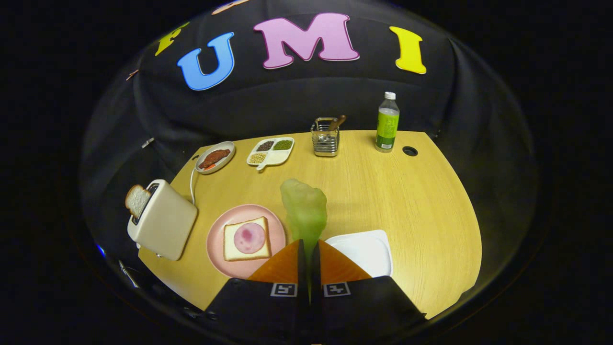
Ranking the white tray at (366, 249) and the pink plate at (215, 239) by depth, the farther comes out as the pink plate.
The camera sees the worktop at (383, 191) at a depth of 35.6cm.
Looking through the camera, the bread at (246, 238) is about 28.1cm away.
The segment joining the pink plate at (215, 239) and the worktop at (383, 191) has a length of 42.9cm.
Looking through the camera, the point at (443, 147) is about 66.0cm away.
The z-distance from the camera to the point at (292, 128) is 67.2cm.
